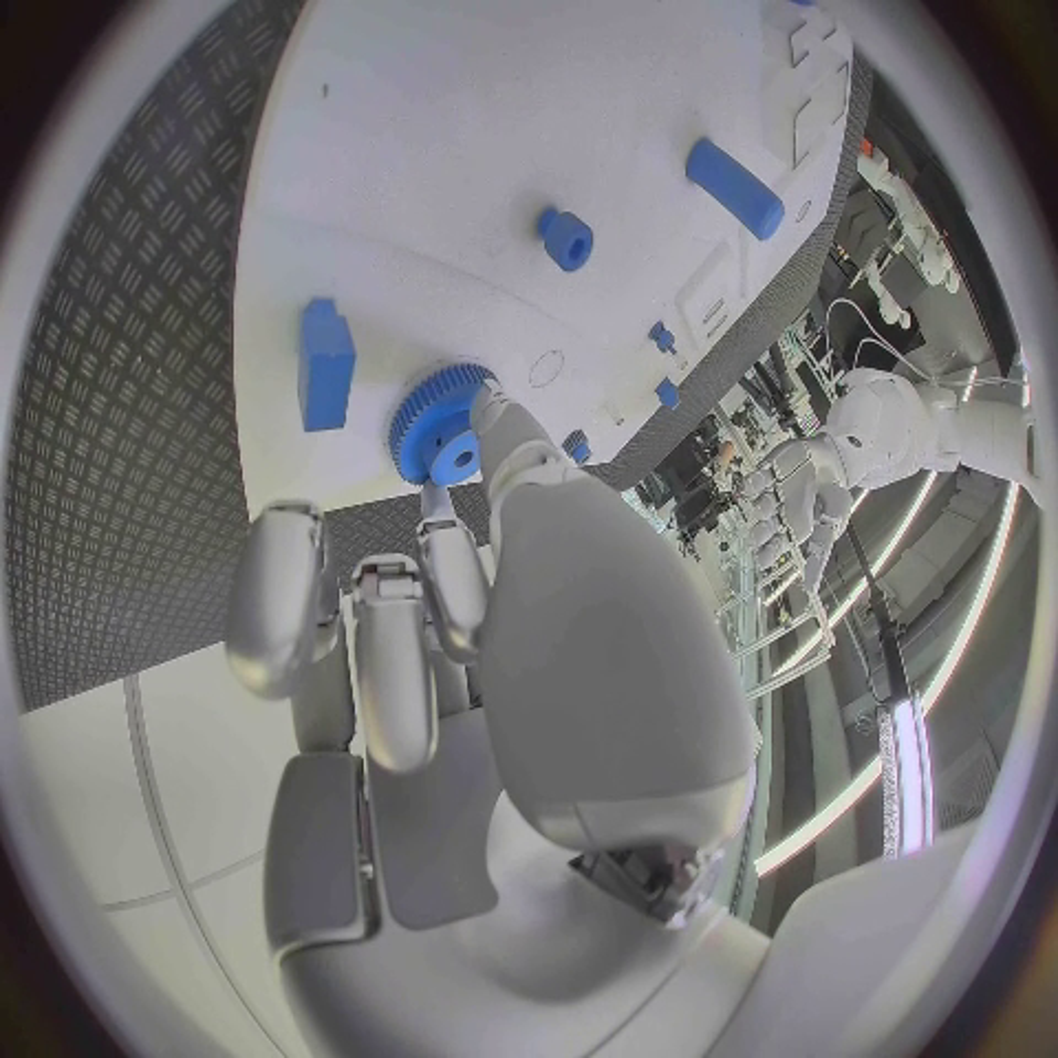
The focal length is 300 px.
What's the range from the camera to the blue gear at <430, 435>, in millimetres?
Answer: 129 millimetres
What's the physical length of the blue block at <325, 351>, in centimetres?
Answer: 3.1 centimetres
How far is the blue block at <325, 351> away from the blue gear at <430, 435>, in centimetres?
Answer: 7.1 centimetres
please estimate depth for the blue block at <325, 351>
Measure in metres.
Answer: 0.059 metres
